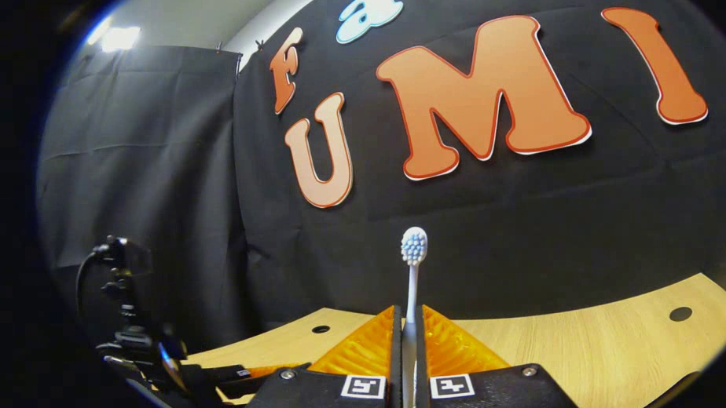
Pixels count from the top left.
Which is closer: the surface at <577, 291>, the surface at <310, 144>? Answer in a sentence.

Of the surface at <577, 291> and the surface at <310, 144>, nearest the camera position is the surface at <577, 291>.

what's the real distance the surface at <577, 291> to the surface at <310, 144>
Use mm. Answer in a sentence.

Measured point to point, the surface at <577, 291> and the surface at <310, 144> are 761 mm apart.

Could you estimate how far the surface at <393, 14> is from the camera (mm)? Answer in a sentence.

The distance between the lens and the surface at <393, 14> is 456 mm.

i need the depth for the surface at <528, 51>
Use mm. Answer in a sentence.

In camera coordinates, the surface at <528, 51> has a depth of 290 mm.

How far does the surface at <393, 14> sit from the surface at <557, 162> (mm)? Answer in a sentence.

A straight line from the surface at <557, 162> to the surface at <393, 14> would be 555 mm long.

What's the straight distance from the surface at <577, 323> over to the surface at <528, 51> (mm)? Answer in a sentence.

The actual distance between the surface at <577, 323> and the surface at <528, 51> is close to 580 mm.

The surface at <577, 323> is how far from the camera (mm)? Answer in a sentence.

The depth of the surface at <577, 323> is 277 mm.

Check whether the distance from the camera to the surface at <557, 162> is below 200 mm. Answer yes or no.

no

